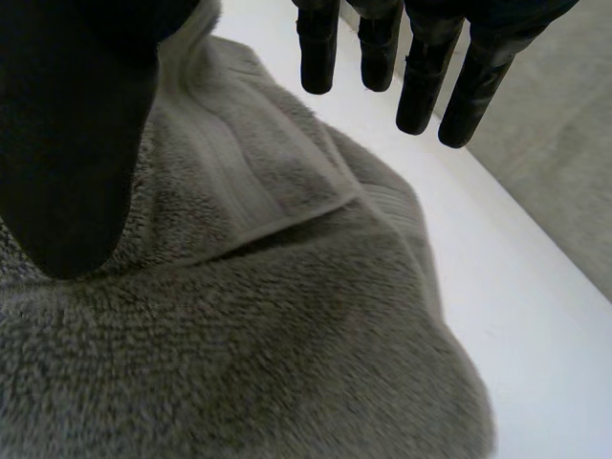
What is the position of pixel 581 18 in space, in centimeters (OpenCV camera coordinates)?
(38.1, -28.3, 51.0)

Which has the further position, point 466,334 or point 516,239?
point 516,239

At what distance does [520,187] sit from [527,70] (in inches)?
6.96

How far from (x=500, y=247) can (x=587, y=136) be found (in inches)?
9.50

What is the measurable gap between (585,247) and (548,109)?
20.2 centimetres

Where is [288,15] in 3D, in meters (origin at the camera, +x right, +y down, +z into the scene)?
(-0.023, -0.335, 0.596)

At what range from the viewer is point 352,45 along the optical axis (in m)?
0.700

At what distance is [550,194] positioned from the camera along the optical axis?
0.536 metres

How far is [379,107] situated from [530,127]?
236 millimetres

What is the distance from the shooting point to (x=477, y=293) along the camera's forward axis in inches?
12.40

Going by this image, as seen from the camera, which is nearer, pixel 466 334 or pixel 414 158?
pixel 466 334

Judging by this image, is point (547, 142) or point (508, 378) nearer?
point (508, 378)

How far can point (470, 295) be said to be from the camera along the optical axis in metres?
0.309

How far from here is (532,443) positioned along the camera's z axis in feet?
0.720

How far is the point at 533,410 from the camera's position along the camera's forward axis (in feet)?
0.795

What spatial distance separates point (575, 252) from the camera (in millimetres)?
512

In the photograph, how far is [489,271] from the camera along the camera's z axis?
353mm
